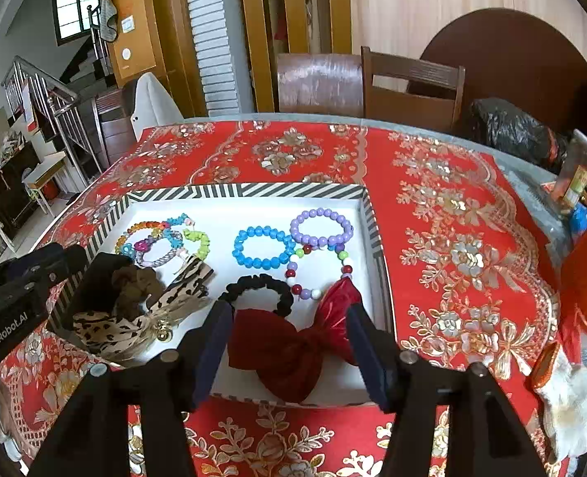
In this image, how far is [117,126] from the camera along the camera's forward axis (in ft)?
2.796

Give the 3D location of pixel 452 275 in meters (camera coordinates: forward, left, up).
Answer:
(0.227, -0.168, -0.039)

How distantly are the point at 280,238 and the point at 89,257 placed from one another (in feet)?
0.787

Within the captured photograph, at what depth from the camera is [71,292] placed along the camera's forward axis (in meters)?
0.201

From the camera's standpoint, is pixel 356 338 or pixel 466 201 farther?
pixel 466 201

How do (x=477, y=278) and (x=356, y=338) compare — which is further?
(x=477, y=278)

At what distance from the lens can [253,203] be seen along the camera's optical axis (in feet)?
0.991

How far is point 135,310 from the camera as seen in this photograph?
0.645 ft

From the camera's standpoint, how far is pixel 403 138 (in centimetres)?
44.5

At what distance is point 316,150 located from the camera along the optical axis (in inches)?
16.56

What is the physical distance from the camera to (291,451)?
131 millimetres

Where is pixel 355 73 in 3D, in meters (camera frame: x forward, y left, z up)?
(0.748, -0.228, 0.596)

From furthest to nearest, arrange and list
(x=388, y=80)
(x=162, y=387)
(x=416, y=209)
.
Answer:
(x=388, y=80) → (x=416, y=209) → (x=162, y=387)

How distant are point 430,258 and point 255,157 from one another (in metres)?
0.316

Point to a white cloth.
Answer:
(569, 404)

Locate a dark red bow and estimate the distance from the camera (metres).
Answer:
(293,347), 0.167 metres

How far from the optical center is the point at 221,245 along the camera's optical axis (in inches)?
10.60

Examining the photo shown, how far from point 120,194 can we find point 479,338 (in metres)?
0.555

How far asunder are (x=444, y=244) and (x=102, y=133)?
136.0 cm
